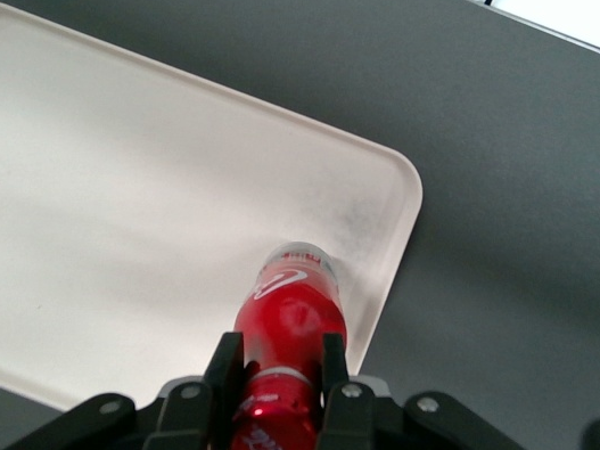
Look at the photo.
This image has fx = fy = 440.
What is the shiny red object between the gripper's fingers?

A red drink bottle

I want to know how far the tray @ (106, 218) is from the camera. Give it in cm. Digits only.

33.5

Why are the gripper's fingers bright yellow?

They aren't yellow; the gripper's fingers are black.

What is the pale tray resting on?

The tray is resting on a dark grey surface.

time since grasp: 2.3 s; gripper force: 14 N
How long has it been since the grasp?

2.3 s

